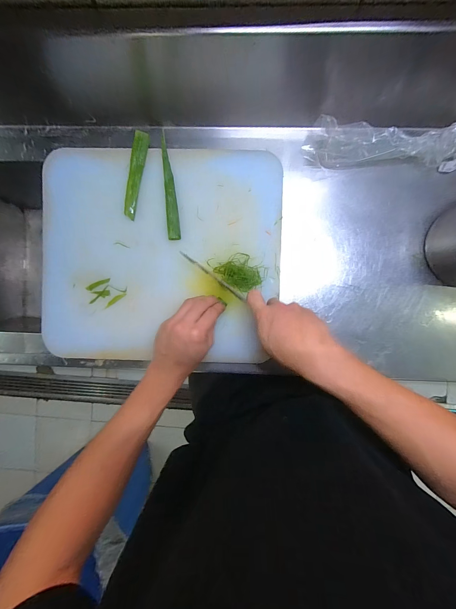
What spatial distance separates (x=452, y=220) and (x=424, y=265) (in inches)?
3.19

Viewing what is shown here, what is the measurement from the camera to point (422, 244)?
43.3 centimetres

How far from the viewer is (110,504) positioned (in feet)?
0.950

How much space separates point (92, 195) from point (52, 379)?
143.7 cm

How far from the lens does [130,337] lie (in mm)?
428

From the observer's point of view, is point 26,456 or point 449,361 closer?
point 449,361

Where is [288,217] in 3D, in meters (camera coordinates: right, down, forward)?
(0.104, -0.151, 0.443)

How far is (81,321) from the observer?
0.424 m

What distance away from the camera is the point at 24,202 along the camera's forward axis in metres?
0.701

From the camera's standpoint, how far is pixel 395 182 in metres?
0.432

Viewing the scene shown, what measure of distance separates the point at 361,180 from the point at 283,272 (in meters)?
0.202

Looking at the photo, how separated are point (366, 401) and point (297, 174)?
1.200 feet

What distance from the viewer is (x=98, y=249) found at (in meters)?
0.414

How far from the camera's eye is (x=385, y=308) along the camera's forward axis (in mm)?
442

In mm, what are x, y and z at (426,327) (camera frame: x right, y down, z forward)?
(350, 41, 451)

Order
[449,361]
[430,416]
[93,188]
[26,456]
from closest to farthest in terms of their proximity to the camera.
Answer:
[430,416], [93,188], [449,361], [26,456]

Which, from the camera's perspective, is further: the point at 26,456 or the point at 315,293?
the point at 26,456

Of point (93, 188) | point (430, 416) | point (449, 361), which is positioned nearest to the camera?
point (430, 416)

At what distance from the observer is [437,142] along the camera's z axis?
1.266 ft

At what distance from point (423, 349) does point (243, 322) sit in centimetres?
32.7

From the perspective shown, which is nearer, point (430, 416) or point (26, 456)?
point (430, 416)

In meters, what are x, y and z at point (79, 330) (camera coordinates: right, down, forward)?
(-0.247, 0.043, 0.425)

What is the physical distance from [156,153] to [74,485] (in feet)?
1.499
